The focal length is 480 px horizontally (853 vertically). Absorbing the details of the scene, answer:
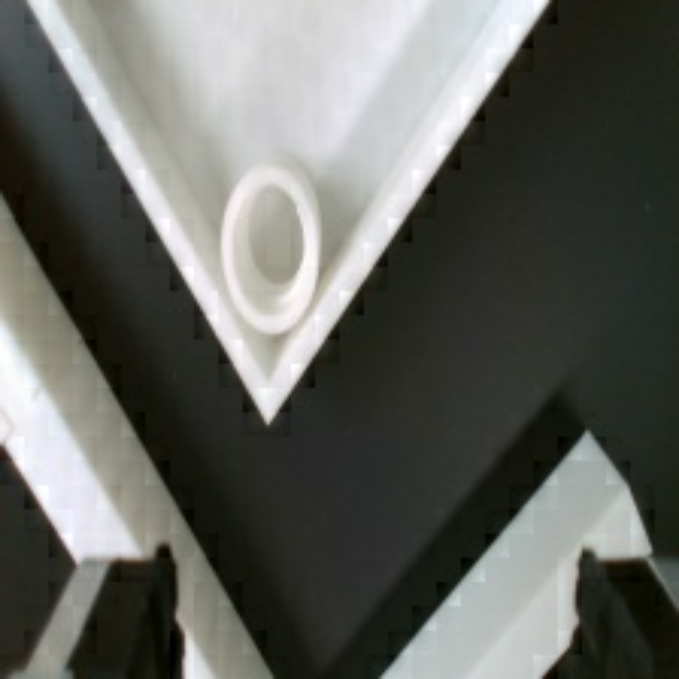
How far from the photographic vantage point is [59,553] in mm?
204

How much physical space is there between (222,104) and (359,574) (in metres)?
0.12

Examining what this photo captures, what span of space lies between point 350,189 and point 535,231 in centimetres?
7.4

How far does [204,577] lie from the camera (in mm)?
200

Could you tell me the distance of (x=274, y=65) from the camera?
173 millimetres

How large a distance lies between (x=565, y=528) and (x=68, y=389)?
192mm

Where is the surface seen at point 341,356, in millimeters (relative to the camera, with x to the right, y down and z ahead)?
(-1, 5, 193)

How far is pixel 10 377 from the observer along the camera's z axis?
168mm

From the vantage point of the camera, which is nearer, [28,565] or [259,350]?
[259,350]

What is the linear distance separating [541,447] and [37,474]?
0.20 meters

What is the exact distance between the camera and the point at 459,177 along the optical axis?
0.18m

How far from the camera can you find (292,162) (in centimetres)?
17.6

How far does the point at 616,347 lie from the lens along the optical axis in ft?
0.66

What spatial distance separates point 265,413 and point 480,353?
0.294 feet

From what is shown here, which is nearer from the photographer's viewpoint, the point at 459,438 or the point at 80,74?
the point at 80,74

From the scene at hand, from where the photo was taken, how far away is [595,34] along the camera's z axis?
180 mm

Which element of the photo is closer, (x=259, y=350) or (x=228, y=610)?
(x=259, y=350)

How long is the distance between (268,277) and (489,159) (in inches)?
3.49

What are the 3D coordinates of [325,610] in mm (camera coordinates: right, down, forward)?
(-8, 69, 211)

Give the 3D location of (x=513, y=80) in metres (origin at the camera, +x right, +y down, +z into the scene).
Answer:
(0.064, -0.054, 0.181)

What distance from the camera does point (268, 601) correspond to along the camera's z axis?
0.21m
